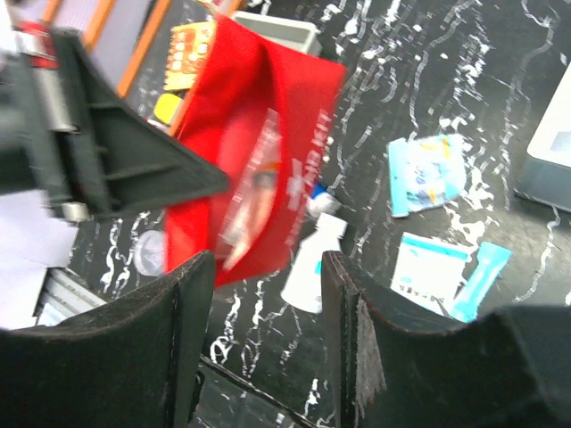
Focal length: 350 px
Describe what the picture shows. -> A black gripper at the left is at an open red pouch above a dark, marble-patterned surface scattered with small packets, a white bottle-like item and other objects, with two dark gripper fingers in the foreground.
Answer this for the image: point (420, 289) closer to the camera than the pouch at (250, 152)? True or false? -> False.
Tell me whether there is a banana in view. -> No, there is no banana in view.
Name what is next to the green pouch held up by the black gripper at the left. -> The pouch held up there is red, not green.
